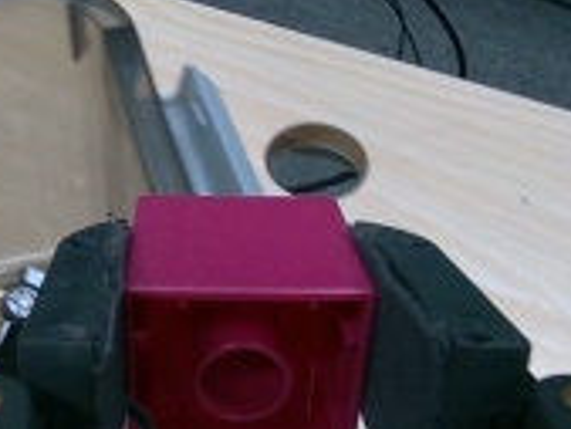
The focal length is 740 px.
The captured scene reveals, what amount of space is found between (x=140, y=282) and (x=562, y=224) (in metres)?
0.303

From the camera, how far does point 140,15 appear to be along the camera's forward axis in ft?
1.380

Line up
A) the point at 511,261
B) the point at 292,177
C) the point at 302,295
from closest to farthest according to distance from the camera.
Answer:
the point at 302,295
the point at 511,261
the point at 292,177

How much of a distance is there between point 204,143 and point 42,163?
0.093 metres

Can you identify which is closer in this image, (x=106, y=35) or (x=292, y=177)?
(x=106, y=35)

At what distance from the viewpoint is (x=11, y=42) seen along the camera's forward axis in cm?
23.5

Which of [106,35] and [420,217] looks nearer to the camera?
[106,35]

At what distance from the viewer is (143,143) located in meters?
0.206

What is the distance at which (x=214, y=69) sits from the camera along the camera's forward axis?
1.302 ft

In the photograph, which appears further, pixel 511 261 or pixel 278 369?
pixel 511 261

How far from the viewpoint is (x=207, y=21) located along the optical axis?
1.377 feet

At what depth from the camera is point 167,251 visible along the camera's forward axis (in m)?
0.092

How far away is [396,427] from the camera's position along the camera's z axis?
8.3cm

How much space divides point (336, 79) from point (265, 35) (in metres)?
0.050

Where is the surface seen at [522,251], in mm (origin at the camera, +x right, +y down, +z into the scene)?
(102, 17, 341)

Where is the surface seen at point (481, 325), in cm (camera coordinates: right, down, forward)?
(1.9, 1.1, 7.7)

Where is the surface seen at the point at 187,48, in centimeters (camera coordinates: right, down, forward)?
(-5.5, -9.2, 40.6)

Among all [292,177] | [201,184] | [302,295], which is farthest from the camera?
[292,177]

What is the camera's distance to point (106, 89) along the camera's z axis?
0.231 metres

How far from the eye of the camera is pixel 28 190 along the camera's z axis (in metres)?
0.289

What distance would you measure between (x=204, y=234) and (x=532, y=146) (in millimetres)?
312

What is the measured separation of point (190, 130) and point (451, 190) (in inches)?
6.80

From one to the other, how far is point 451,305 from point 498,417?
1.2 centimetres
